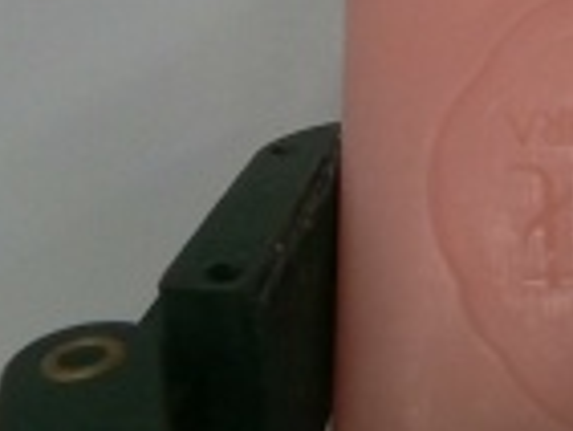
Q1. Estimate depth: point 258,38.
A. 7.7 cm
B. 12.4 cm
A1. B

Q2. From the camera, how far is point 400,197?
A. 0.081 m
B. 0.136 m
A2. A

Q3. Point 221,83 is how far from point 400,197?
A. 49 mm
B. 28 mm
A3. A

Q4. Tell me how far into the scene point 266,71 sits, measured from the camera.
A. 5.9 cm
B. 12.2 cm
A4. B

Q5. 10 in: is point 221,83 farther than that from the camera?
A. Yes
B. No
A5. B

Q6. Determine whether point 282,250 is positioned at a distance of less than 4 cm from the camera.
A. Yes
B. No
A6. B

